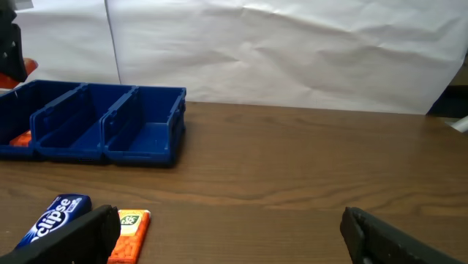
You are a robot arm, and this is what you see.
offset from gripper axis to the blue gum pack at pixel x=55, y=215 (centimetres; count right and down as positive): -19.6, 12.7
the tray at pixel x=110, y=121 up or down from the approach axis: down
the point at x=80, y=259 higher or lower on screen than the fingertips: lower
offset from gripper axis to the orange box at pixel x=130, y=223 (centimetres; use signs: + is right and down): -11.7, 14.0
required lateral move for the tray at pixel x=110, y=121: left
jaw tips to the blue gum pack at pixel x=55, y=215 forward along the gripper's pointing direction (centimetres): 10.9
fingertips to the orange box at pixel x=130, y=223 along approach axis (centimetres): 11.2
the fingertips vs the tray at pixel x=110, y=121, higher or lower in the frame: lower
